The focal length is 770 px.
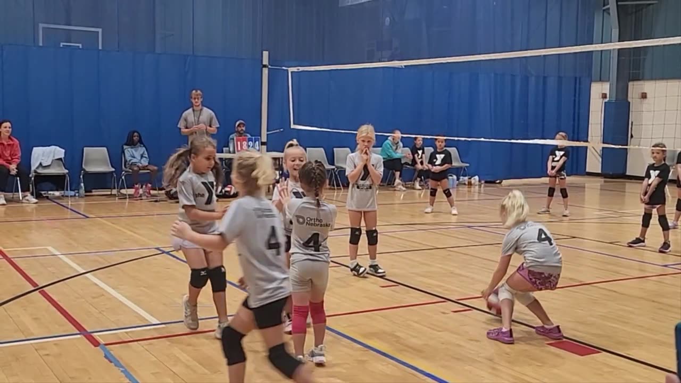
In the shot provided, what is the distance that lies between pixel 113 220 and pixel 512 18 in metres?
12.0

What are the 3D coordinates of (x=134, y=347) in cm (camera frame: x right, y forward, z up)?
(-130, 486, -98)

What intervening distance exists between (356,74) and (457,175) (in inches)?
141

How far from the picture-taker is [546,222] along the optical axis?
456 inches

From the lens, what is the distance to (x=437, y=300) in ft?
20.8

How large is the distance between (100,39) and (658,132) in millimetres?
13559

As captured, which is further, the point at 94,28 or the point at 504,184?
the point at 504,184

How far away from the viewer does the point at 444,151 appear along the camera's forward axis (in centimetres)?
1251

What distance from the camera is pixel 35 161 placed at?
13.3 meters

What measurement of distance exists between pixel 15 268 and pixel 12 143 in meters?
6.20

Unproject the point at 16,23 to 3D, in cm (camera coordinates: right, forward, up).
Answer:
(-615, 1462, 320)

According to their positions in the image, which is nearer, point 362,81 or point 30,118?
point 30,118

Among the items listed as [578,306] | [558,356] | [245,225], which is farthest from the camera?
[578,306]

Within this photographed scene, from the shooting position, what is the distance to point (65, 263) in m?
7.60

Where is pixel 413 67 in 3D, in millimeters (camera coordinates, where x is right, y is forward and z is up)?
(1699, 17875, 2872)

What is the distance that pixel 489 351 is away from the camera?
496 centimetres

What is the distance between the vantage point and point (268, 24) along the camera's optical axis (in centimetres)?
1745

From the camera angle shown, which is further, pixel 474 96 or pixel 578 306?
pixel 474 96

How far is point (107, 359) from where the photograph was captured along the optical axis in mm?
4605

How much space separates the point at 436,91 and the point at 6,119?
30.9 feet

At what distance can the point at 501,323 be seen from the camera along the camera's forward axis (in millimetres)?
5660

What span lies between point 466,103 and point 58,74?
942 centimetres

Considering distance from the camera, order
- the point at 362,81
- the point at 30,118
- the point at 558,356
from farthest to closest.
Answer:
the point at 362,81
the point at 30,118
the point at 558,356
